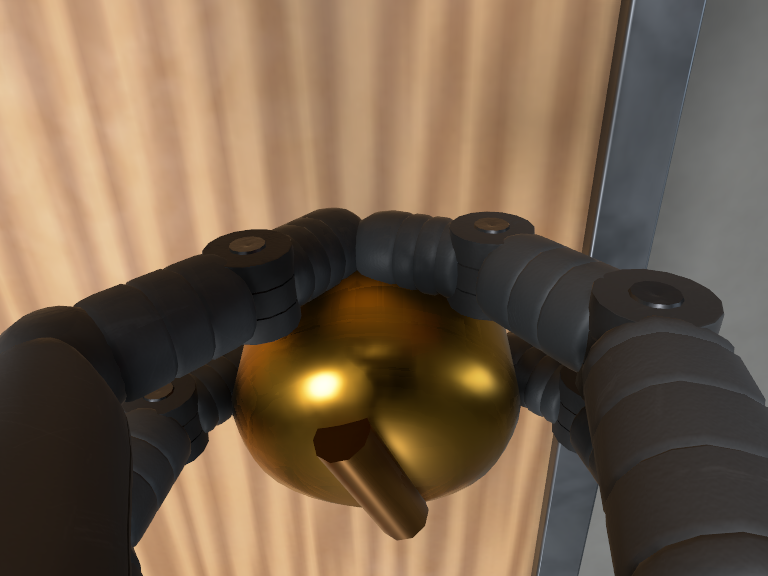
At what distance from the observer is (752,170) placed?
44.52 inches

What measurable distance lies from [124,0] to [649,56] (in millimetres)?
211

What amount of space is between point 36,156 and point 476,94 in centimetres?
19.9

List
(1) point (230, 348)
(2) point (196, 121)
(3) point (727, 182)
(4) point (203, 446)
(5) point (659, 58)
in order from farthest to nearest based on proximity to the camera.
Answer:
(3) point (727, 182)
(2) point (196, 121)
(5) point (659, 58)
(4) point (203, 446)
(1) point (230, 348)

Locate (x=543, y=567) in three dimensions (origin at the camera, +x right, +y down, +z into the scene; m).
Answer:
(0.110, 0.192, 0.383)

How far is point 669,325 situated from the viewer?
72 mm

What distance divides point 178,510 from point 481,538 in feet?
0.672

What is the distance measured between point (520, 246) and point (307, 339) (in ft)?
0.143

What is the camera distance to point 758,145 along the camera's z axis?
1.106m

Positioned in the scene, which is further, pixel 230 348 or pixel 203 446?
pixel 203 446

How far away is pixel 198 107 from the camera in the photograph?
24.3cm

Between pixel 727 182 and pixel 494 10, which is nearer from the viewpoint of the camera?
pixel 494 10

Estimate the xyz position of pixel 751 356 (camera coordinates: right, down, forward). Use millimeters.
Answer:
(895, 167, 1357)

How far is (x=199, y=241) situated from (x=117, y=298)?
198 millimetres

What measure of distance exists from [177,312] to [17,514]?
0.040 m

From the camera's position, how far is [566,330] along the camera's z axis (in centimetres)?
8.5

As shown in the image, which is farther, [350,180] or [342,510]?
[342,510]

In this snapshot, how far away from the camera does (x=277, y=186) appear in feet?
0.854

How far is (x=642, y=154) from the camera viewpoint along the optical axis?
0.244 m

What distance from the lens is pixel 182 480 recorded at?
1.163 feet

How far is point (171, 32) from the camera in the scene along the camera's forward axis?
228mm

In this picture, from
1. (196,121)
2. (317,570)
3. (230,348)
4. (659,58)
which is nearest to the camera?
(230,348)

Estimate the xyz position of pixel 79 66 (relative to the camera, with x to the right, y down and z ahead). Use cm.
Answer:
(-12.8, -9.3, 23.4)
